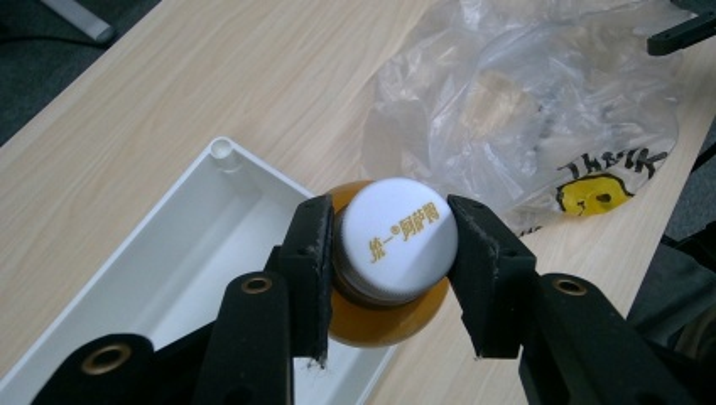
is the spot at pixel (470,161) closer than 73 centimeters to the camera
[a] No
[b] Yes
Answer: b
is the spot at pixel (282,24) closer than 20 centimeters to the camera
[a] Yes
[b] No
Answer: b
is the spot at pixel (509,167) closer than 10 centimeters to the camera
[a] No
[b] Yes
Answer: a
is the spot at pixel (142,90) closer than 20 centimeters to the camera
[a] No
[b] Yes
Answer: a
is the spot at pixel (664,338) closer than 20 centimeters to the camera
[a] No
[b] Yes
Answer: a
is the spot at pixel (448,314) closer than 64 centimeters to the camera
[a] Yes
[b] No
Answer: a
